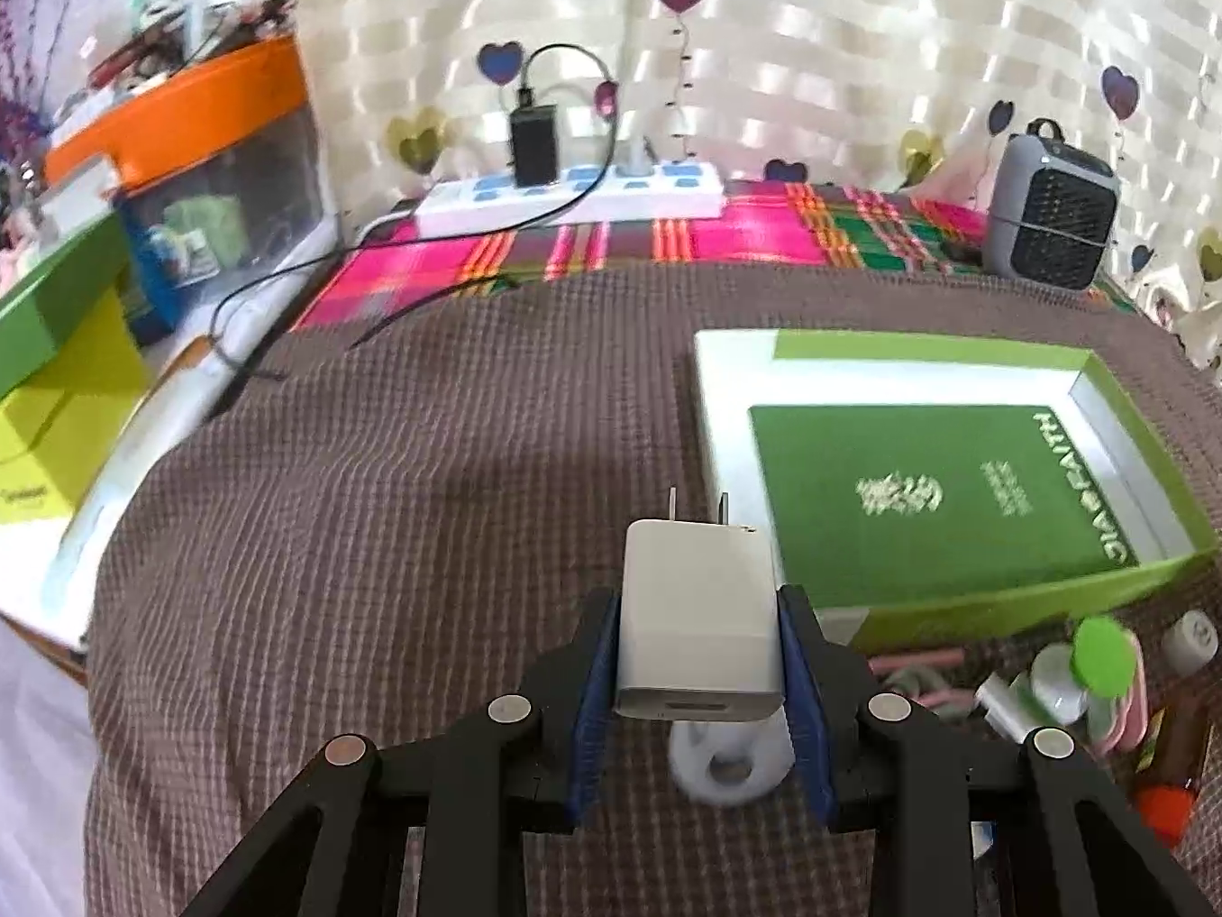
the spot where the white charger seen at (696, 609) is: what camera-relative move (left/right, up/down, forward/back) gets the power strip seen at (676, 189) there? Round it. right by 1 inch, down by 10 inches, back by 12 inches
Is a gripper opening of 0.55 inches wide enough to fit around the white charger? nope
